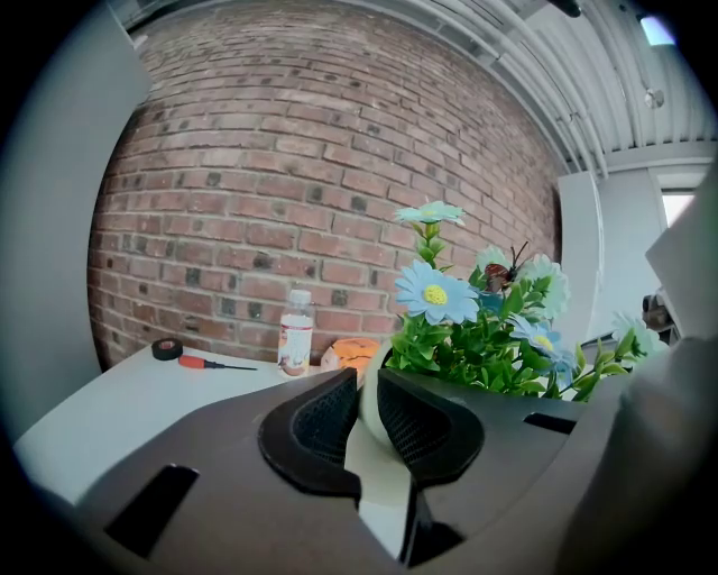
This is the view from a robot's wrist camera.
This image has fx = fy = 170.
Input: Between point column 342, row 268 and point column 340, row 395, which is at greater depth?
Output: Point column 342, row 268
Input: What is the depth value of point column 358, row 148? In cm, please.
Output: 36.8 centimeters
Input: How far from the camera would you say point column 324, row 349 is? In cm, please.
Output: 41.1 centimeters
Input: Distance of point column 220, row 262 from camera < 20 centimeters?
Output: No
Input: distance from camera to point column 444, row 160? In cm, please.
Output: 43.9 centimeters
Input: Find out if point column 393, row 233 is farther than 28 centimeters from the camera
Output: Yes
